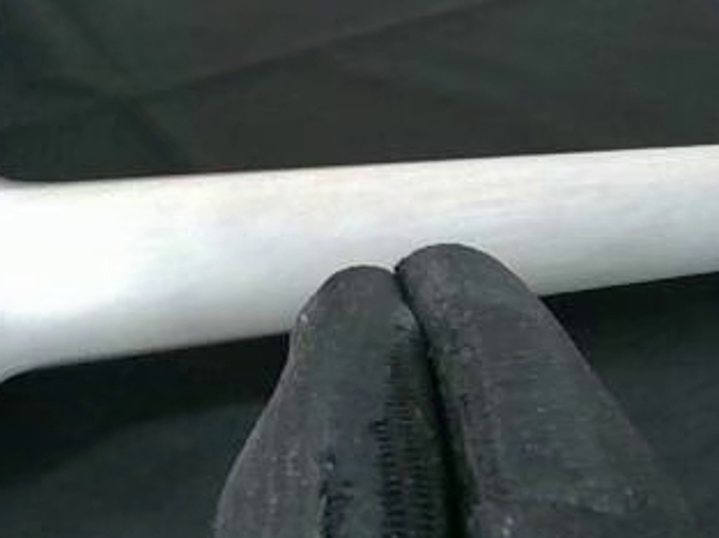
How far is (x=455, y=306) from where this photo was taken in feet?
0.262

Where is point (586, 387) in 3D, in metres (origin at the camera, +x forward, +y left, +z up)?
(0.073, -0.018, -0.009)

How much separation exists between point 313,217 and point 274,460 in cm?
11.7

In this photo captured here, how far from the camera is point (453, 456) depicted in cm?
6.8

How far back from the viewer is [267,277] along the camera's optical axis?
17.8 cm

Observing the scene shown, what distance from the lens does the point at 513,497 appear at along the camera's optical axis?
0.062 metres

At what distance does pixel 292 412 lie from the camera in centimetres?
7.1

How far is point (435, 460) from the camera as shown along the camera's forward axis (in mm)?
66

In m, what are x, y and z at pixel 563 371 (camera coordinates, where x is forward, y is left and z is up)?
(0.073, -0.016, -0.008)

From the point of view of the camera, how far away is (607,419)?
0.230ft

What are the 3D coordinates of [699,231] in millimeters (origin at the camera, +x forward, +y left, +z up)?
(215, -78, 9)

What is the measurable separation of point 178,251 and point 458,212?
0.058 meters

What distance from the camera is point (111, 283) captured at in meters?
0.169

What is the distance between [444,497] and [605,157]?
163mm

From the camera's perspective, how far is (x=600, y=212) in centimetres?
20.6
